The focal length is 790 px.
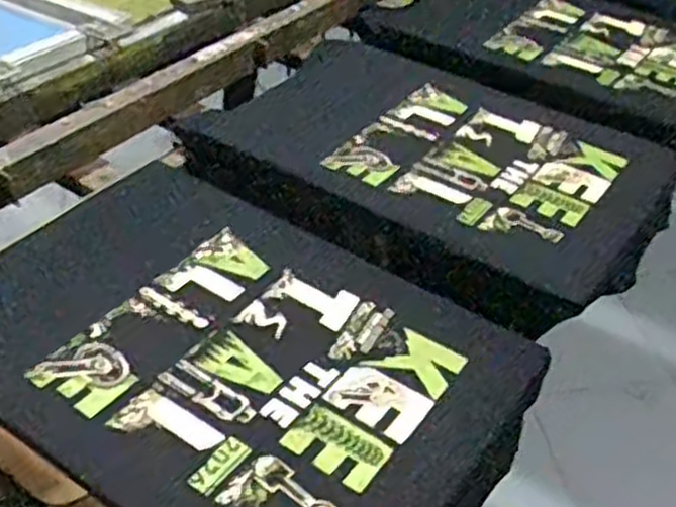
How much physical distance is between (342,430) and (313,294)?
0.617 feet

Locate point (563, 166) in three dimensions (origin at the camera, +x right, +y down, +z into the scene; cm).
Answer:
(32.0, -12.4, 111.3)

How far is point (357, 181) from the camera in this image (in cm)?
109.1

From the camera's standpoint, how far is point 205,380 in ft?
2.63

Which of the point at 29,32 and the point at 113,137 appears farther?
the point at 29,32

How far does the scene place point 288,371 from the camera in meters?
0.82

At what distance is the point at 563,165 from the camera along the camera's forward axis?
3.651 feet

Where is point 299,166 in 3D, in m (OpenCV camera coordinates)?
(-0.055, -0.125, 1.136)

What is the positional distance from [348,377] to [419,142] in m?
0.45

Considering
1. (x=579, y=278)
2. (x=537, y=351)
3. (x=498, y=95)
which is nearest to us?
(x=537, y=351)

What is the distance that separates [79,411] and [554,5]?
1145mm

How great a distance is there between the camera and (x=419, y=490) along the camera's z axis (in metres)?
0.75

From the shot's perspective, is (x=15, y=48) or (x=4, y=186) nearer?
(x=4, y=186)

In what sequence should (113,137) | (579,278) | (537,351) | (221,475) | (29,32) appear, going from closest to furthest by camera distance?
(221,475) < (537,351) < (579,278) < (113,137) < (29,32)

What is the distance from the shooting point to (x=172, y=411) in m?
0.77

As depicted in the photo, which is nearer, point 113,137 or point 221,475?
point 221,475

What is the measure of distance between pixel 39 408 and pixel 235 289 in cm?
23.6

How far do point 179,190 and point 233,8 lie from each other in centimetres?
50.9

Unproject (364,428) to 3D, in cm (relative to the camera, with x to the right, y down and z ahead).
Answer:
(2.6, 17.0, 76.5)

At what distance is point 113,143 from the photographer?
1.16m

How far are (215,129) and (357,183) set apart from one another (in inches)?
10.03

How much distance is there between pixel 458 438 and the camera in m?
0.79

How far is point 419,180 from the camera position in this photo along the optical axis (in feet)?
3.54
